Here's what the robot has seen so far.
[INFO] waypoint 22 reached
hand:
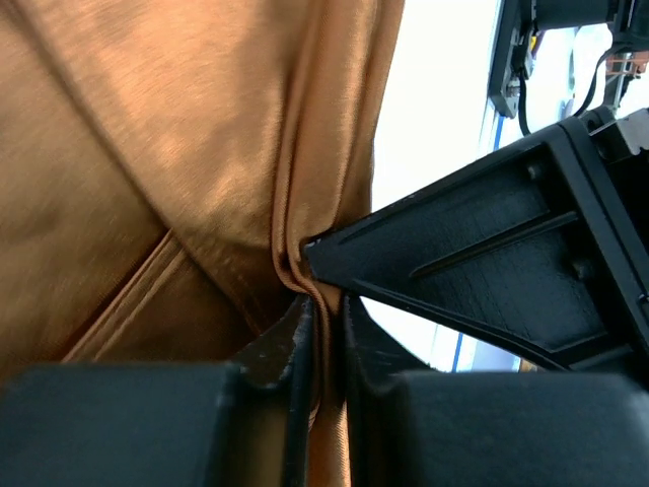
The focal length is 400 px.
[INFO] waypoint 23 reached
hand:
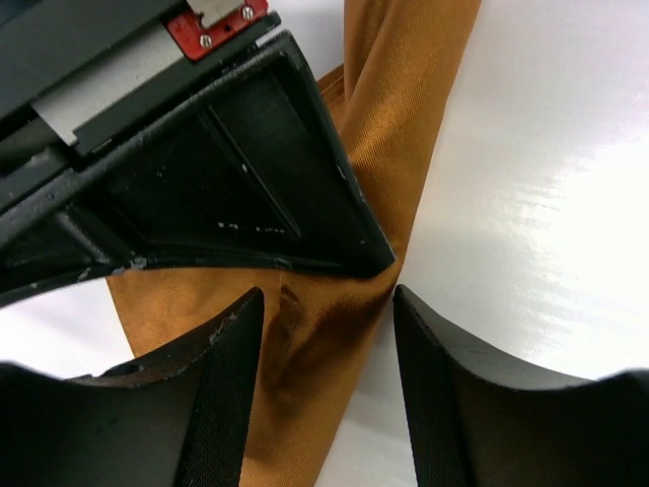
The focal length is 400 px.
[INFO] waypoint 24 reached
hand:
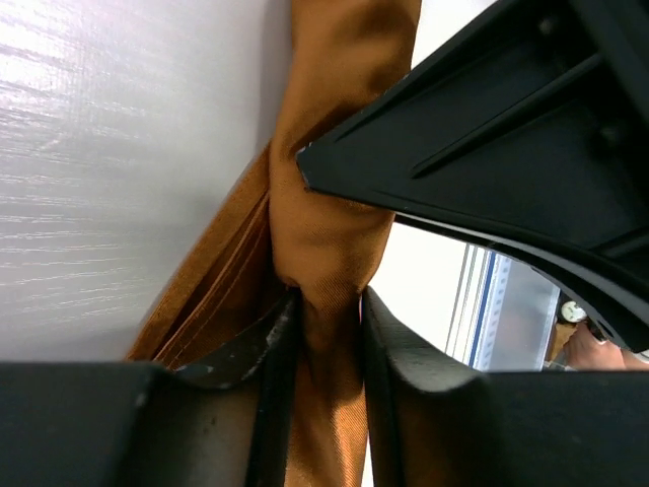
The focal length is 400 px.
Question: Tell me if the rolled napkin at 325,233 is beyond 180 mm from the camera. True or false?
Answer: False.

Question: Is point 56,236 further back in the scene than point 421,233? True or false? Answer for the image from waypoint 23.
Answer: False.

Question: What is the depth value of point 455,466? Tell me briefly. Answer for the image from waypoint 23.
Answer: About 77 mm.

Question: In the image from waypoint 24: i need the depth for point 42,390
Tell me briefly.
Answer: 34 mm from the camera.

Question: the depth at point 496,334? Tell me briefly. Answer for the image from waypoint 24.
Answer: 419 mm or so.

